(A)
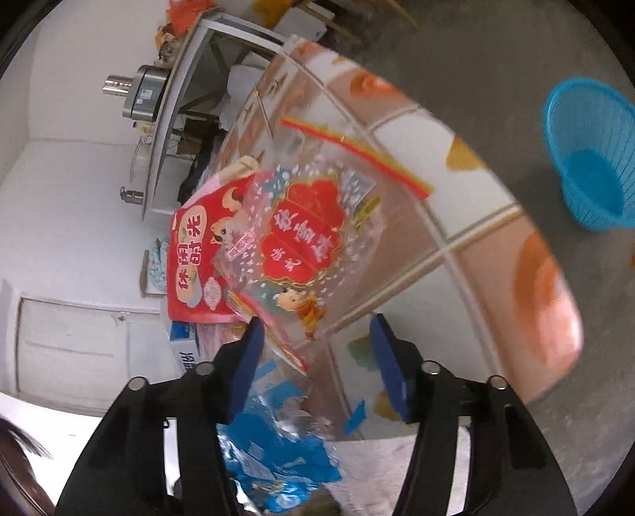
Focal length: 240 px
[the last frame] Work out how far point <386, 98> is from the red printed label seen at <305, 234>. about 116 millimeters
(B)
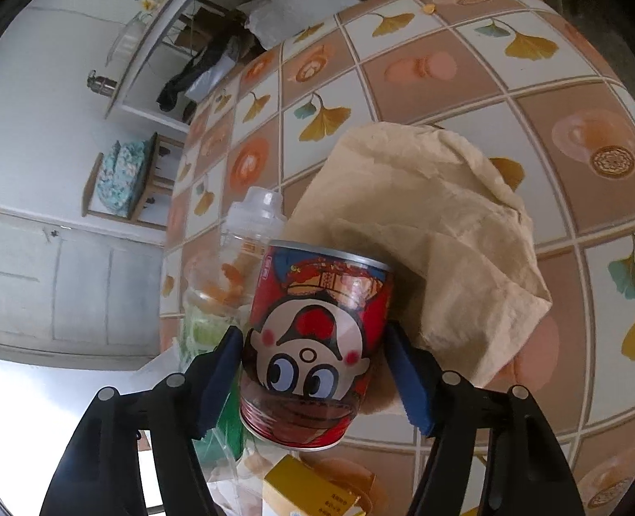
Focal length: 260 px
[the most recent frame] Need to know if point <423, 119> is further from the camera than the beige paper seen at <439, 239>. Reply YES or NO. YES
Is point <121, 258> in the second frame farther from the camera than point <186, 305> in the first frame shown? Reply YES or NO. YES
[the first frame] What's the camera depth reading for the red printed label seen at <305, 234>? about 158 millimeters
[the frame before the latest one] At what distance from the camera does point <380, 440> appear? about 110 millimeters
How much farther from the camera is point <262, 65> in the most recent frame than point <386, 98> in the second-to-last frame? 167 millimeters
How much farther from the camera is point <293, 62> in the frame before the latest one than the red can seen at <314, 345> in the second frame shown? 186 millimeters
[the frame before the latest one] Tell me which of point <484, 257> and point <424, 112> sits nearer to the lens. point <484, 257>
